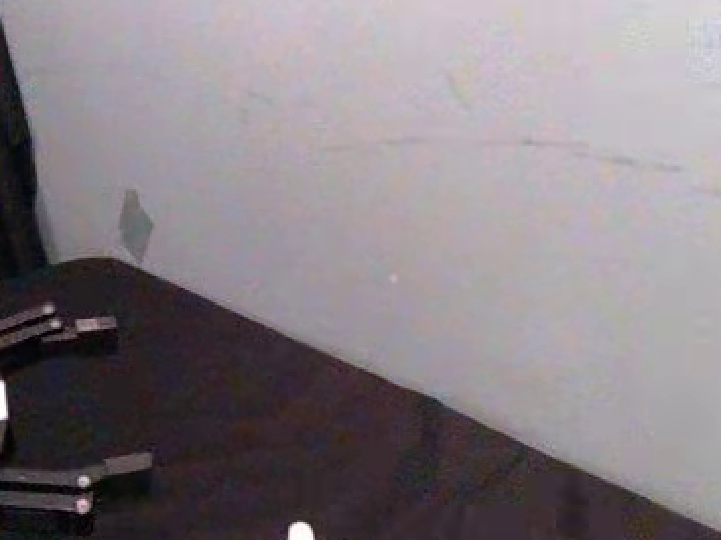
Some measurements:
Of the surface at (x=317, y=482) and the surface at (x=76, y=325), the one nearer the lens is the surface at (x=76, y=325).
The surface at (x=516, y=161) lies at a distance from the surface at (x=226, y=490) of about 9.5 inches.
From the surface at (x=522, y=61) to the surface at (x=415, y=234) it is 5.0 inches.
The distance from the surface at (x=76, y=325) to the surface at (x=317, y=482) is 7.1 inches.
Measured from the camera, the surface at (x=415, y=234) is 19.9 inches away.
